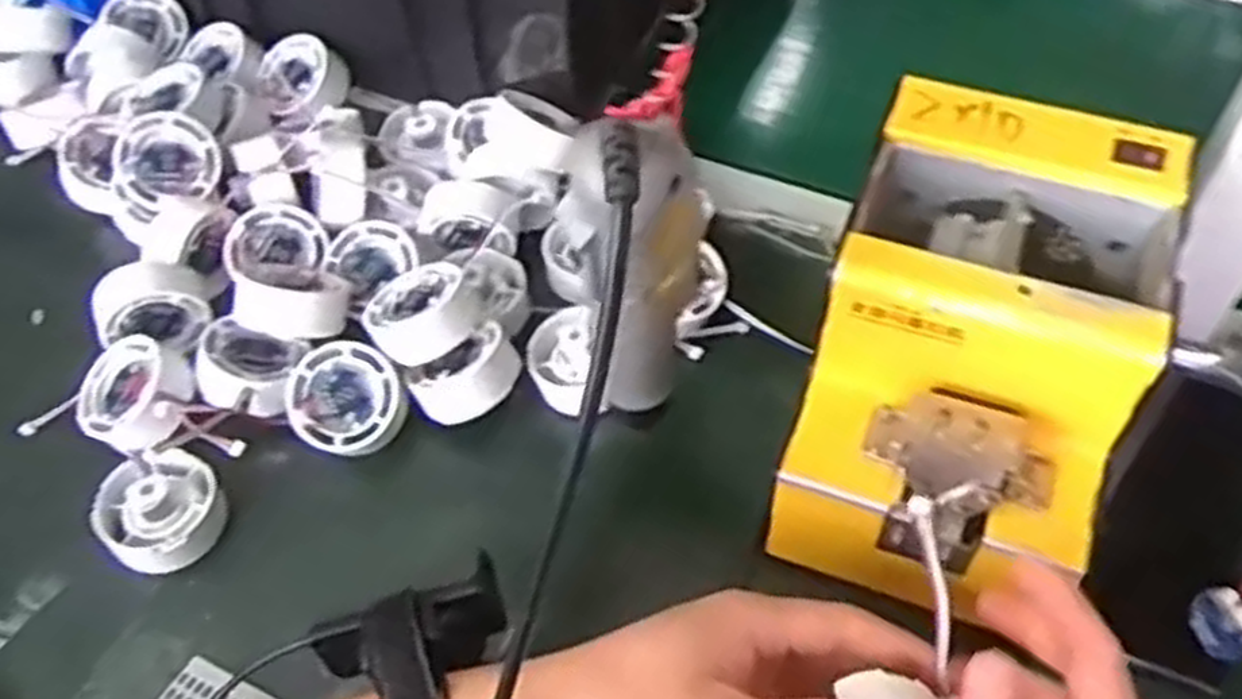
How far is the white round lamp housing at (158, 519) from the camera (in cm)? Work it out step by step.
Opposite edges: (89, 513), (228, 513)
Actual span: about 6.6 cm
Span in pixels = 228 - 89 = 139 px
Focal length: about 1070 px
Distance = focal length * actual span / span in pixels = 1070 * 6.6 / 139 = 50.8 cm
